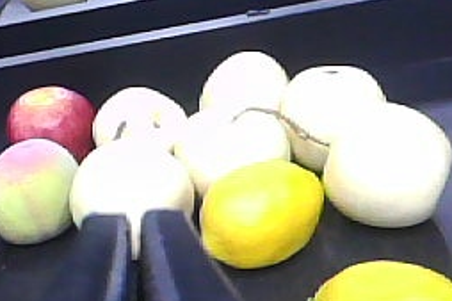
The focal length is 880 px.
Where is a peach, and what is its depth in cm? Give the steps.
Location: (27, 182)
Edges: (22, 242), (32, 139)
Apparent size = sqrt((32 - 22)^2 + (242 - 139)^2) = 103 px
Physical size ≈ 7.8 cm
Depth = focal length * physical size / apparent size = 880 * 7.8 / 103 = 66.6 cm
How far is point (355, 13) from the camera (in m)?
0.788
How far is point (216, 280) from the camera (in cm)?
9.6
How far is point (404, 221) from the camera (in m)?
0.567
